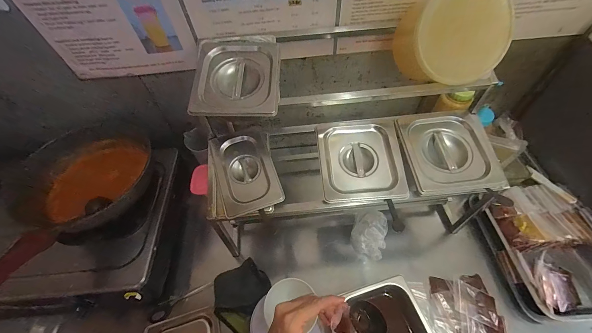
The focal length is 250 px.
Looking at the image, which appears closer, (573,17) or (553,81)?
(573,17)

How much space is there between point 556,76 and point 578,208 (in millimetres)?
345

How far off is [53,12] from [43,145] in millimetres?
291

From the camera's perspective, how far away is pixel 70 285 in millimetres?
557

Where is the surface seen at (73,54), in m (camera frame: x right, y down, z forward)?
(-0.464, -0.234, 0.527)

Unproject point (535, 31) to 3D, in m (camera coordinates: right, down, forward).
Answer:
(0.570, -0.320, 0.601)

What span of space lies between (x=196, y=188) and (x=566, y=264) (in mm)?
944

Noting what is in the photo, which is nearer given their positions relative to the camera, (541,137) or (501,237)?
(501,237)

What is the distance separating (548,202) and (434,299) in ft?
1.32

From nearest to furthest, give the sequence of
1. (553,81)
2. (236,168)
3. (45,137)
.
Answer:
(236,168), (45,137), (553,81)

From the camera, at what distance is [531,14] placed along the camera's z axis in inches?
22.35

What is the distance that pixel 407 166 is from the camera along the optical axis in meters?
0.51

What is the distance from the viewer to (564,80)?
65.3cm

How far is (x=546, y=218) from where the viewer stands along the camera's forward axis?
0.62 meters

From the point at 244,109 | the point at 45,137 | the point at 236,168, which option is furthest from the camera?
the point at 45,137

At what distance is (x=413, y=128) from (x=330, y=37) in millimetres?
273

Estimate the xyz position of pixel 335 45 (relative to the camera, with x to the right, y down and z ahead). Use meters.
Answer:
(0.093, -0.280, 0.587)

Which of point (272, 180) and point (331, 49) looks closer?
point (272, 180)

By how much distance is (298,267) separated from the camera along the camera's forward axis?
854mm

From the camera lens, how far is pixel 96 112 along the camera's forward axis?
71.4cm

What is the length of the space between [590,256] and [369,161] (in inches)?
22.58

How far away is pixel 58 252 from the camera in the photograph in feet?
1.64

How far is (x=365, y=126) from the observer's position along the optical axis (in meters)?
0.52
